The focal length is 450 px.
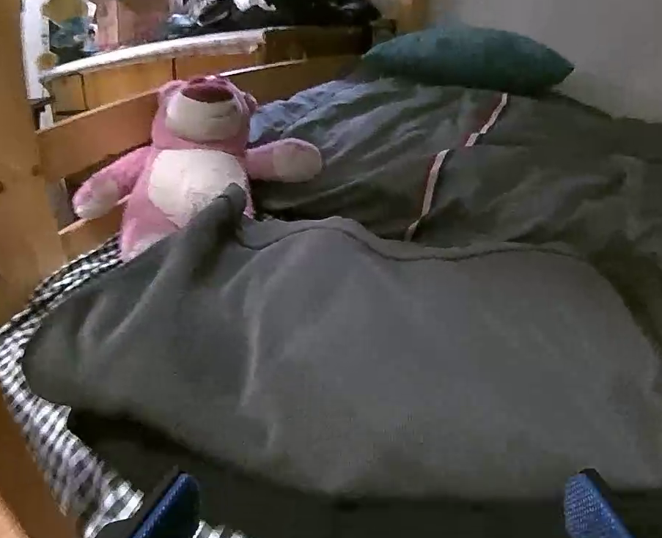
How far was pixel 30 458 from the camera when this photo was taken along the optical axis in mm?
225

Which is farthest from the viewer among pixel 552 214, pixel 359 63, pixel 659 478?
pixel 359 63

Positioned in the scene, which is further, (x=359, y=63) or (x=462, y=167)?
(x=359, y=63)

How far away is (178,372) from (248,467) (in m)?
0.07

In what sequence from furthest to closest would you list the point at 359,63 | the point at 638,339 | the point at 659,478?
the point at 359,63 → the point at 638,339 → the point at 659,478

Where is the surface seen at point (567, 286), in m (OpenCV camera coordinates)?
(0.190, 0.009, 0.335)

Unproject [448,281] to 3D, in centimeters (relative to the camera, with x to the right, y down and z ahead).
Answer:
(9.1, 0.8, 34.8)

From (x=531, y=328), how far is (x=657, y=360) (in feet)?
0.36

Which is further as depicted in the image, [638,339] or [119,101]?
[119,101]

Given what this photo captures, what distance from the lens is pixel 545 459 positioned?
0.21m

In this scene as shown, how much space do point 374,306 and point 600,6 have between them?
1.16 metres

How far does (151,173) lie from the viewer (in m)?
0.55

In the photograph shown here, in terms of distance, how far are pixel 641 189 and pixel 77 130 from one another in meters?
0.79

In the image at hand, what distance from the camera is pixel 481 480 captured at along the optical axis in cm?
21.4

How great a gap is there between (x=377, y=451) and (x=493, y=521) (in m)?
0.08

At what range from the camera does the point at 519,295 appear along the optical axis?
1.067 feet

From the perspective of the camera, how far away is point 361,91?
0.75 m

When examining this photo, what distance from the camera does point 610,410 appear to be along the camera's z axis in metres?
0.23

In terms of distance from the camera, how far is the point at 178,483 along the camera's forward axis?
9.9cm

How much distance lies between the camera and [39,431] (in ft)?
1.08

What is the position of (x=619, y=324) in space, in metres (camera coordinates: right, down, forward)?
(0.223, 0.035, 0.302)

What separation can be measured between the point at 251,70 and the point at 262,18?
0.729ft
